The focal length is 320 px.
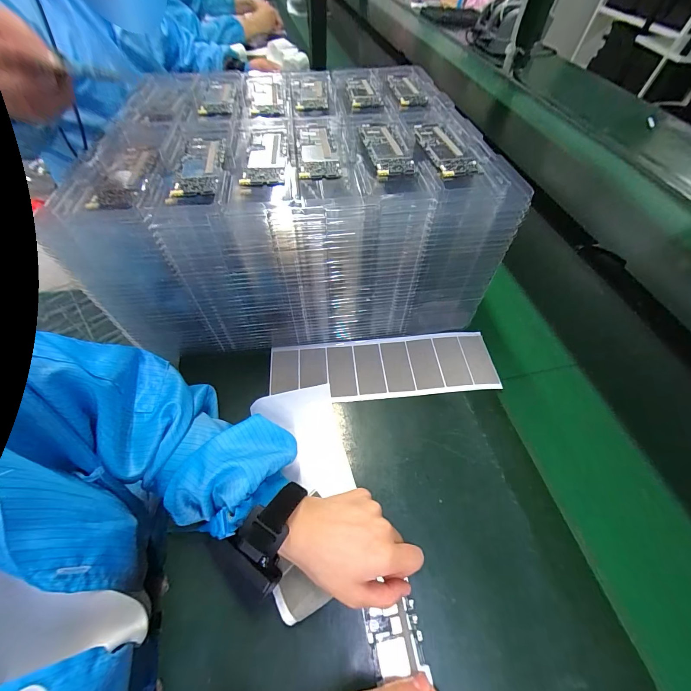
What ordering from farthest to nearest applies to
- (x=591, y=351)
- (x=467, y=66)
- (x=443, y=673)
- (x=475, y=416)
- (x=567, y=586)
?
(x=467, y=66) → (x=591, y=351) → (x=475, y=416) → (x=567, y=586) → (x=443, y=673)

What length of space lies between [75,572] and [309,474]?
19.1 cm

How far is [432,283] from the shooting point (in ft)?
1.20

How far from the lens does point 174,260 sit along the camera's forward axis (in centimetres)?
30.1

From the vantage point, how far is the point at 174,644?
272 mm

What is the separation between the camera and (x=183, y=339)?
39.2 centimetres

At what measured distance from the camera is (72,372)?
23.5 cm

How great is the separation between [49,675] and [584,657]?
1.227 ft

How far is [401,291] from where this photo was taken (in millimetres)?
369

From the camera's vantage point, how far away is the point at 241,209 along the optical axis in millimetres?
303

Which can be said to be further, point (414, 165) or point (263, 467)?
point (414, 165)

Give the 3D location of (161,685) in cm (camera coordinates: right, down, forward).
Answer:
(-15.0, 27.6, 25.8)

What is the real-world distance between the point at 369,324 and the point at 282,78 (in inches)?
17.00

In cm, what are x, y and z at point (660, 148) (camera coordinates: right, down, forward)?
(91.4, -57.2, 92.0)

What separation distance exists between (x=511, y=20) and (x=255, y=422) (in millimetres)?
1579

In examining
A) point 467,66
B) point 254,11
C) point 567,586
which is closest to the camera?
point 567,586

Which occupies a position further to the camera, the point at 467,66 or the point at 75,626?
the point at 467,66

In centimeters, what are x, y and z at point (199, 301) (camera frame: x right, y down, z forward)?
(-15.8, -4.8, 34.5)

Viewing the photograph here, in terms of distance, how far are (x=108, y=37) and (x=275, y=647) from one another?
1.12 m

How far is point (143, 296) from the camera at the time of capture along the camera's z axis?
33.5 cm

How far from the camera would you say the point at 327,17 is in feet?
5.70

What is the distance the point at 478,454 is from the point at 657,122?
1225 mm

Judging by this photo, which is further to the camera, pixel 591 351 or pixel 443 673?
pixel 591 351
